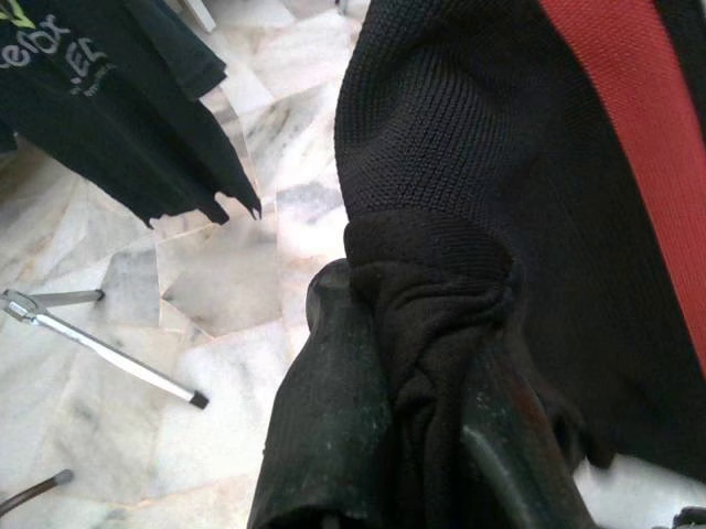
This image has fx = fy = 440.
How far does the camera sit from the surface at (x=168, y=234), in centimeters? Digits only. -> 113.6
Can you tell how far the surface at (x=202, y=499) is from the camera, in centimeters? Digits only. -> 82.4
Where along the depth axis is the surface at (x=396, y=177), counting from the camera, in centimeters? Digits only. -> 7.3
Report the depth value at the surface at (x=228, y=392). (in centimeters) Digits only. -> 89.9
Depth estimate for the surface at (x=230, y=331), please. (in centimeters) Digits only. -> 95.8
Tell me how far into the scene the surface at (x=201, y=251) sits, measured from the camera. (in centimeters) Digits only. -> 107.6
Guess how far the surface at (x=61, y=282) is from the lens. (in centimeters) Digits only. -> 119.0
